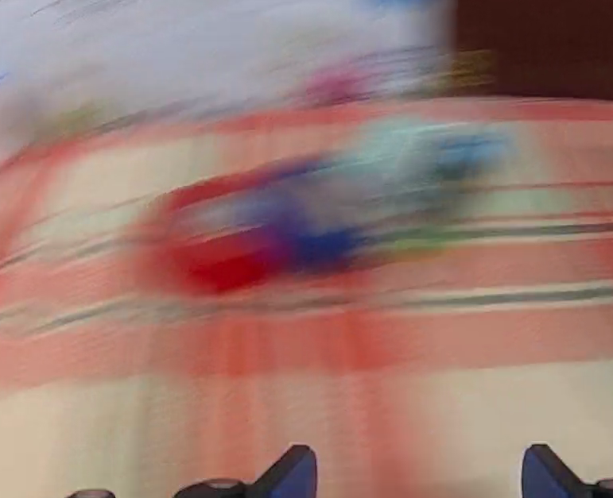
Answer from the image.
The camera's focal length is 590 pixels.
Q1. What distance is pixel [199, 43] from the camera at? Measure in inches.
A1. Close to 16.3 inches.

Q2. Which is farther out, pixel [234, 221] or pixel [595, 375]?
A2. Pixel [234, 221] lies farther out.

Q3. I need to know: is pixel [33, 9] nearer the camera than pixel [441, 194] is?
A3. No.

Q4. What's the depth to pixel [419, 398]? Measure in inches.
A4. Maybe 8.2 inches.

